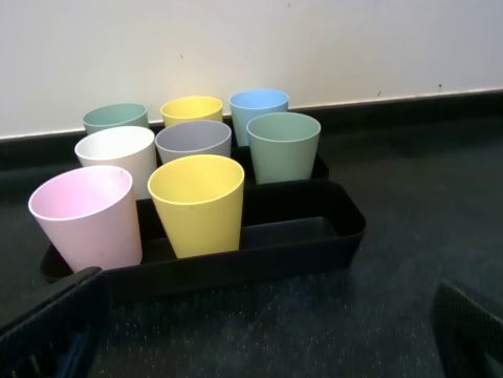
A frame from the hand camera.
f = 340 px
To get the yellow cup seen at (195, 184) sliding toward the white cup seen at (118, 146), which side of it do I hit, left or right, camera view? Format: JSON
Answer:
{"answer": "right"}
Claim one: the pink cup seen at (82, 205) sits left of the yellow cup seen at (195, 184). Claim two: the pink cup seen at (82, 205) sits right of the yellow cup seen at (195, 184). Which claim is true, the first claim or the second claim? Format: JSON
Answer:
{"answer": "the first claim"}
Swinging the camera right or left would put the pink cup seen at (82, 205) closer to the centre of view. Which is it? Format: JSON
Answer:
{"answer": "left"}
